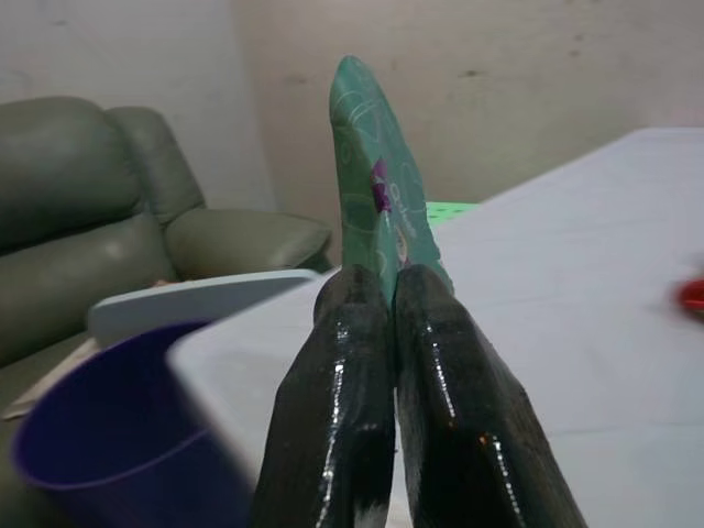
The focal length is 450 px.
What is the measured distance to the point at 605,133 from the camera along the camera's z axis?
2.634ft

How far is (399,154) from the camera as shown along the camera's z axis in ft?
0.441

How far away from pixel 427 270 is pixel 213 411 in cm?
19.1

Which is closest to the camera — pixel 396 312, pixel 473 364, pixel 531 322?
pixel 473 364

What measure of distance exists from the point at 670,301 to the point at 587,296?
45 mm

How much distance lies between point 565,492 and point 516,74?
921 millimetres

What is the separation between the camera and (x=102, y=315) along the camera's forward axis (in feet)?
2.395

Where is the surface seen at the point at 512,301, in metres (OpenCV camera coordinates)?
(0.108, 0.029, 0.296)

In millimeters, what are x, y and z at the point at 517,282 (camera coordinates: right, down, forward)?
(119, 17, 317)

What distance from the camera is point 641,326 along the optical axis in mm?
253

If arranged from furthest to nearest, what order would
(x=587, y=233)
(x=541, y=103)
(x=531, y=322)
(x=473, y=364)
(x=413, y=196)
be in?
(x=541, y=103) → (x=587, y=233) → (x=531, y=322) → (x=413, y=196) → (x=473, y=364)

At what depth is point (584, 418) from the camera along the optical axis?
200mm

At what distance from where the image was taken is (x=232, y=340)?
30.0 centimetres

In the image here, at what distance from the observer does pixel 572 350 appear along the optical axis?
24.4 cm

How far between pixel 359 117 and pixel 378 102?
0.015 metres

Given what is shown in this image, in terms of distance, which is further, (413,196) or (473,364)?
(413,196)

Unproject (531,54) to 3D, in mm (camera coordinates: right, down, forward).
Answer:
(336, -377, 822)

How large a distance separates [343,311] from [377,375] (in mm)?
12

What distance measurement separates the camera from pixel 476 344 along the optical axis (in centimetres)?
6.6

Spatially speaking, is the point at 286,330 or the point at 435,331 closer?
the point at 435,331

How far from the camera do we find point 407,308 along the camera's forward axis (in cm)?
7.7

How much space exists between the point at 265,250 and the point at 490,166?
1.659 feet

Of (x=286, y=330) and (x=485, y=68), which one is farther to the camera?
(x=485, y=68)
